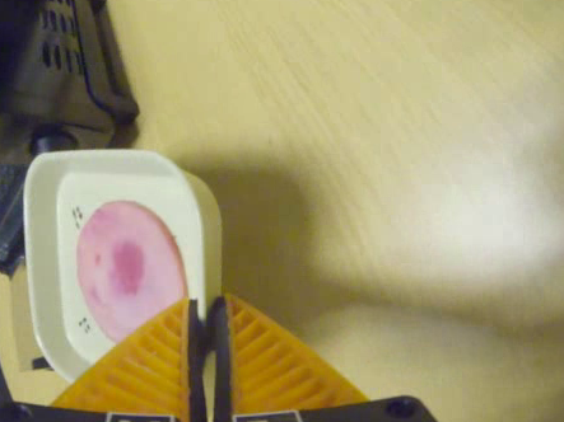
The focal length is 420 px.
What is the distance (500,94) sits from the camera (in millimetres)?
146

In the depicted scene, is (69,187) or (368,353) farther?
(69,187)

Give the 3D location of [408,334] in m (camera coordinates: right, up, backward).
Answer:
(0.061, -0.067, -0.176)

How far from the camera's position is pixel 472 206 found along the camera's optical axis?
15.8 cm

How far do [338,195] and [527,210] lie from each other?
0.09 meters

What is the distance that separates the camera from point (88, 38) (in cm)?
28.2

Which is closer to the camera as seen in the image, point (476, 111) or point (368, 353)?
point (476, 111)

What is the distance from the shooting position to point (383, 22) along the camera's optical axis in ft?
0.57

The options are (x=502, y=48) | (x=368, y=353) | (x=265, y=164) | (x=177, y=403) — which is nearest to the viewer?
(x=177, y=403)

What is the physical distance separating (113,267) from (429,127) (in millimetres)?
168

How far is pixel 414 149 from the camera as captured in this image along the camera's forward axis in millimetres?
172

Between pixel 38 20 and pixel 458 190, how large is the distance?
326 millimetres

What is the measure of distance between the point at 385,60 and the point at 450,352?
0.16 m

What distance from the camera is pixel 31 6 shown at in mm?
249

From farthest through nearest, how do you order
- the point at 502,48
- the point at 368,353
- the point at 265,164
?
1. the point at 265,164
2. the point at 368,353
3. the point at 502,48

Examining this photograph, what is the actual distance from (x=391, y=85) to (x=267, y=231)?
4.25 inches

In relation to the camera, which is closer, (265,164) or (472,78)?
(472,78)

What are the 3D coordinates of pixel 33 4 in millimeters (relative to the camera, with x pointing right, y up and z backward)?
(-206, 195, -253)

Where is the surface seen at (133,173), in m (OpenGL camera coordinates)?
(-0.071, 0.019, -0.184)

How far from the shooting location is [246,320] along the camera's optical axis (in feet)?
0.44

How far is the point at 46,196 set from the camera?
0.23 m

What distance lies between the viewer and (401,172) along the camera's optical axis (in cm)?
17.7
